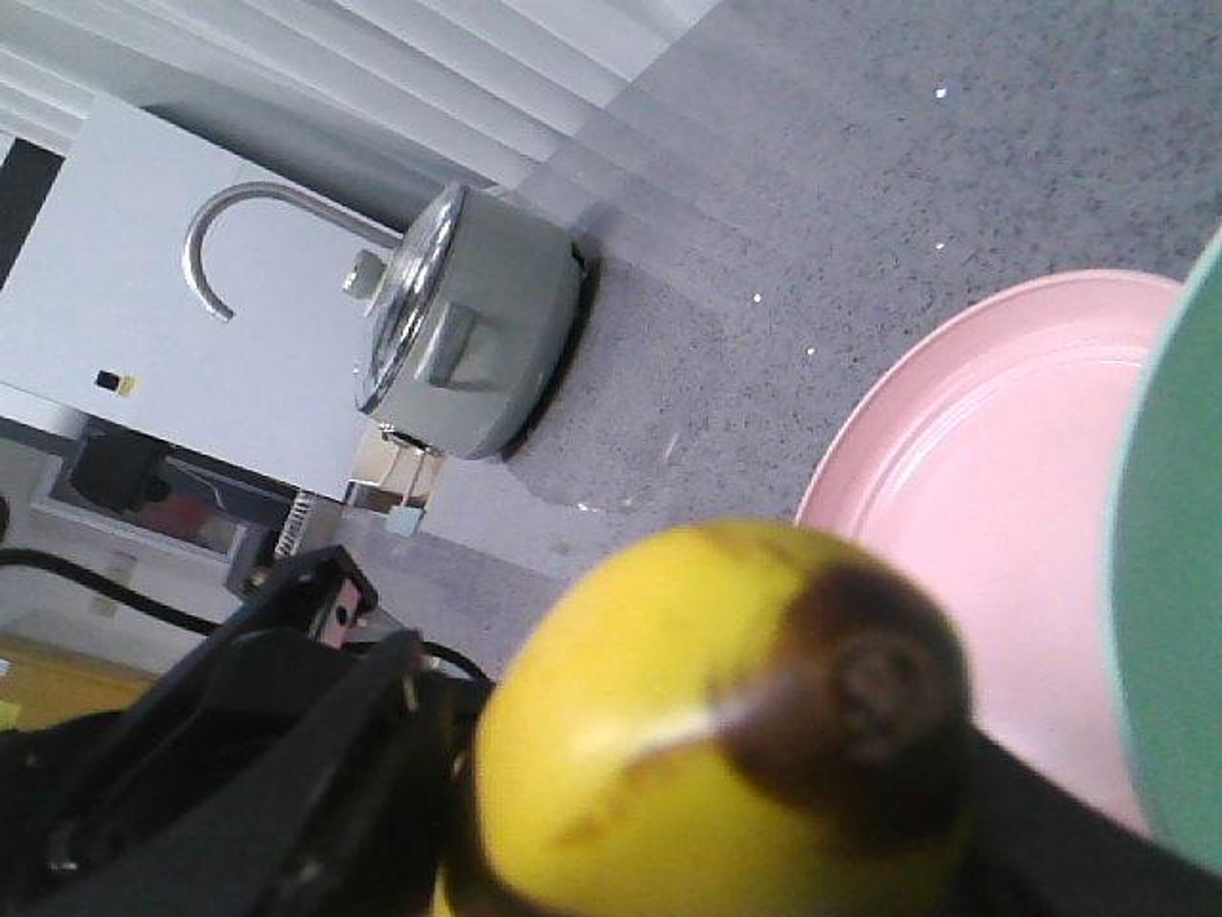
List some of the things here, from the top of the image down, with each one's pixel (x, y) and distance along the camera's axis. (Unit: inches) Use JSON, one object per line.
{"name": "gray pot with lid", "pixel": [470, 314], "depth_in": 31.6}
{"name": "pink plate", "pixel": [980, 465], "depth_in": 13.5}
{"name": "green bowl", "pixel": [1163, 551], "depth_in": 6.8}

